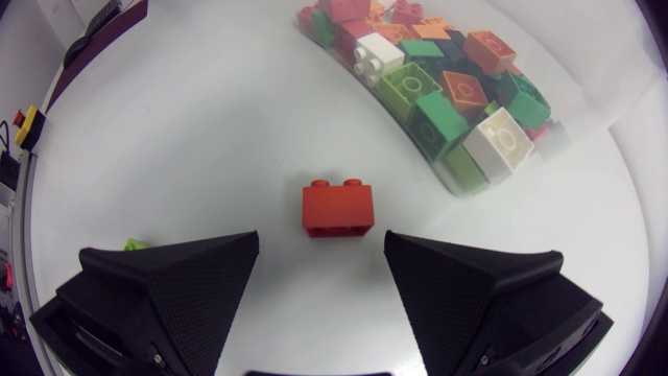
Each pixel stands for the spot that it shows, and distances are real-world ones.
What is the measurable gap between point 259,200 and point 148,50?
0.956 ft

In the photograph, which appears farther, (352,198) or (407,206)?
(407,206)

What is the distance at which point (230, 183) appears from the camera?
14.4 centimetres

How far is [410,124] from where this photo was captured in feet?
0.470

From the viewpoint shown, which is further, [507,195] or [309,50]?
[309,50]

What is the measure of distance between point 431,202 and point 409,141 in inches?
1.72

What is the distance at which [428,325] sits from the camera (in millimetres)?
63

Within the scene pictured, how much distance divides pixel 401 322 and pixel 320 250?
0.062 metres

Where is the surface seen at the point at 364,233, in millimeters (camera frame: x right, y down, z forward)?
(22, 31, 125)

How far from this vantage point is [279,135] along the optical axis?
0.516ft

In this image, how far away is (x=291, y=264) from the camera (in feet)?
0.406

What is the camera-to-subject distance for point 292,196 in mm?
140

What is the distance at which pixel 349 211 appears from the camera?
0.338 ft

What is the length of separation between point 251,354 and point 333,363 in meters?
0.047

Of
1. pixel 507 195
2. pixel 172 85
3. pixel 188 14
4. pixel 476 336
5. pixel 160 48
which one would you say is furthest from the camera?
pixel 188 14

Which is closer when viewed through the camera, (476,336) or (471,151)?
(476,336)

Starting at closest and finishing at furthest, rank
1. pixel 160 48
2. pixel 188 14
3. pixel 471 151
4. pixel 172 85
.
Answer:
pixel 471 151
pixel 172 85
pixel 160 48
pixel 188 14

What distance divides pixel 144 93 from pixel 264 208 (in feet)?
0.643

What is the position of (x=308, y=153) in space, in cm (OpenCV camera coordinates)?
(-1.0, -1.5, 15.1)

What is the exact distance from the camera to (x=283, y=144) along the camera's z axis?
15.4 centimetres

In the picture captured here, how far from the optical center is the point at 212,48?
20.7 cm

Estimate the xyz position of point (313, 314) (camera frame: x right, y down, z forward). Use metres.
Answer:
(-0.006, 0.075, 0.112)

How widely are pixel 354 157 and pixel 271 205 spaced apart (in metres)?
0.059
